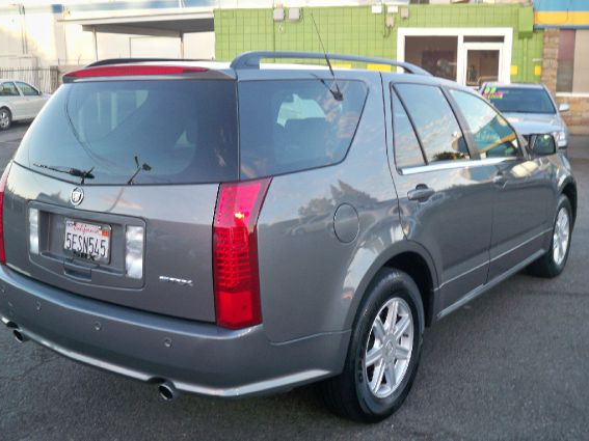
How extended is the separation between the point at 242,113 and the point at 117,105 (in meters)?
0.72

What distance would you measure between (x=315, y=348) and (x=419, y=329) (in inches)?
36.6

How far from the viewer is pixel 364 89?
11.6ft

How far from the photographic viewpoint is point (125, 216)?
292 cm

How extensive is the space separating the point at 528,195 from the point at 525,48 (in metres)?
16.3

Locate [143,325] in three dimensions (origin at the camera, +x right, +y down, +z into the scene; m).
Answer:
(-0.63, 0.44, 2.87)

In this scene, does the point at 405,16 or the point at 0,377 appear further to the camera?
the point at 405,16

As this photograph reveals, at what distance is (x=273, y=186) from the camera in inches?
112

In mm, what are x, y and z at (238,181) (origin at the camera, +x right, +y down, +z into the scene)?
(-227, -160, 2770)

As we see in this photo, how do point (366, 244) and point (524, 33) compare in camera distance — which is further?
point (524, 33)

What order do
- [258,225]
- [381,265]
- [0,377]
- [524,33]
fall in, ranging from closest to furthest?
[258,225] → [381,265] → [0,377] → [524,33]

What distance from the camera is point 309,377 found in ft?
9.97

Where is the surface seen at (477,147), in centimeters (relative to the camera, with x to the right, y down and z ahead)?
(119, -47, 446)

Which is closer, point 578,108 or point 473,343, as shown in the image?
point 473,343

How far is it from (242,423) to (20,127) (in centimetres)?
2233

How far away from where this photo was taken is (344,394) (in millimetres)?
3286

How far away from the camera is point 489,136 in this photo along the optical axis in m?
4.69

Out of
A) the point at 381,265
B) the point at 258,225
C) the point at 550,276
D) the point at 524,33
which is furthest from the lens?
the point at 524,33

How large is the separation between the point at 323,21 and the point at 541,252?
53.9 feet

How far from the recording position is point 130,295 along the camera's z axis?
2.95 metres

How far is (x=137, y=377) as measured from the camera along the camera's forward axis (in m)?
2.95

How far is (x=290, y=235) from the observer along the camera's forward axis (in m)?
2.87

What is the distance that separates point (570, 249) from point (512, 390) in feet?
12.0
